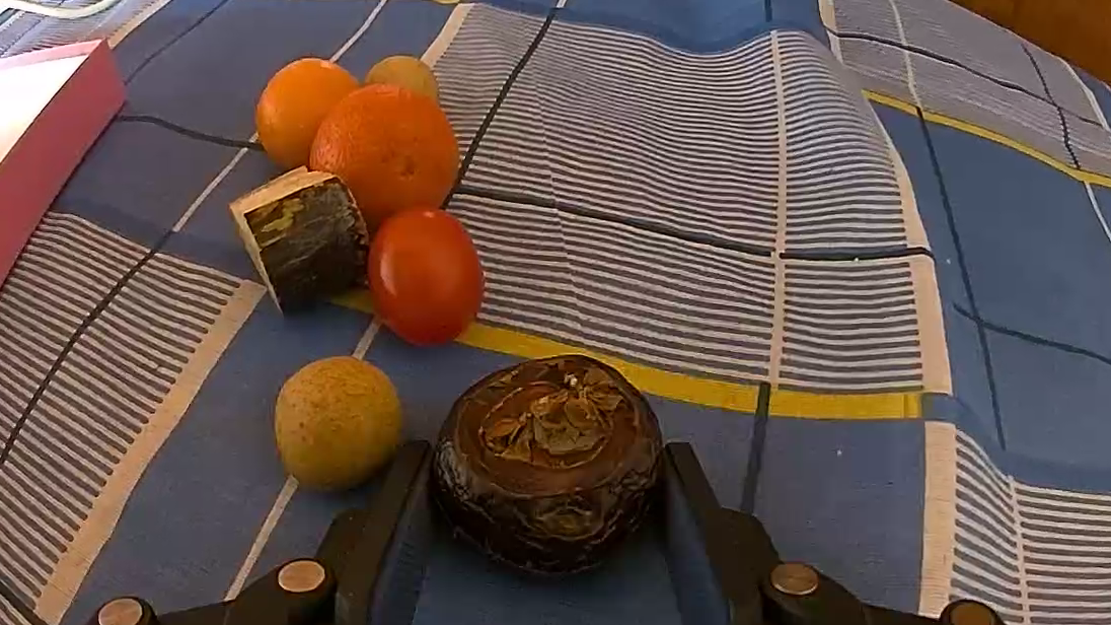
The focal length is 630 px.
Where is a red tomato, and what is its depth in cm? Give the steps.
Position in the image: (427, 282)
Edge pixels: (425, 209), (425, 344)
Size in the image = 344 - 209 = 135 px
Actual size ~ 3.0 cm
Distance = focal length * actual size / size in the image = 630 * 3.0 / 135 = 14.0 cm
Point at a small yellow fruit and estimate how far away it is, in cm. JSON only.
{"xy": [337, 419], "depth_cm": 11.2}
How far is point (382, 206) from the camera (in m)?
0.146
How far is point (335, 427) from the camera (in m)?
0.111
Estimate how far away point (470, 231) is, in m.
0.167
